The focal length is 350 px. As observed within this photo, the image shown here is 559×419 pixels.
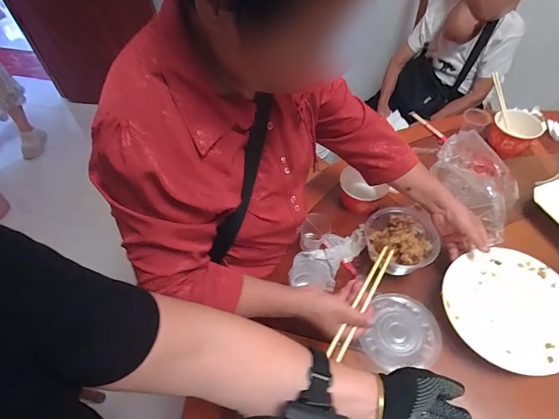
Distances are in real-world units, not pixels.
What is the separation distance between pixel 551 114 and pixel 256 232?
3.408 feet

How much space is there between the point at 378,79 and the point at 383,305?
5.028ft

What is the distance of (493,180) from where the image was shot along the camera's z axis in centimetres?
70.0

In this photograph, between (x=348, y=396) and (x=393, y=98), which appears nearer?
(x=348, y=396)

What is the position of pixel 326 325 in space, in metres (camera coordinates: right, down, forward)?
(0.070, 0.172, 0.513)

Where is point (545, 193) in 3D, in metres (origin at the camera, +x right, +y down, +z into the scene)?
(0.585, -0.034, 0.763)

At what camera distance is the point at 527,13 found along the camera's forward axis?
1.509 m

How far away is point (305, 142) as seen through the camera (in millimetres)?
596

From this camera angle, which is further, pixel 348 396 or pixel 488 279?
pixel 488 279

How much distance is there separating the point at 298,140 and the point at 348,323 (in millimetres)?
304

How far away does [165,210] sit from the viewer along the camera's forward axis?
0.421m

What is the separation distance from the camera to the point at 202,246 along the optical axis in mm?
500

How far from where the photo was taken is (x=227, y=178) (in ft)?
1.508

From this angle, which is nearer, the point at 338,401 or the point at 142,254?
the point at 338,401

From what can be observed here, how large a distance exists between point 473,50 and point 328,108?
102.3 centimetres

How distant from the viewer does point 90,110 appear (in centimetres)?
251.1

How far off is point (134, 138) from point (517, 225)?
2.713 feet

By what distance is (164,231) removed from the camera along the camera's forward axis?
0.439 meters

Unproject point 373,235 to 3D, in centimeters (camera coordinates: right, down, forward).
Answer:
(19.1, 5.2, 70.6)

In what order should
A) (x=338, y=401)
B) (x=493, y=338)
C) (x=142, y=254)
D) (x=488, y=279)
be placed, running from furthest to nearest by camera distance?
(x=488, y=279)
(x=493, y=338)
(x=142, y=254)
(x=338, y=401)

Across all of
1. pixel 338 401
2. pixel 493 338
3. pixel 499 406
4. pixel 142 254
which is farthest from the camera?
pixel 493 338

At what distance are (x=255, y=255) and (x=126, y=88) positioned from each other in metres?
0.343

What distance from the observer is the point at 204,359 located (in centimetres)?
34.5
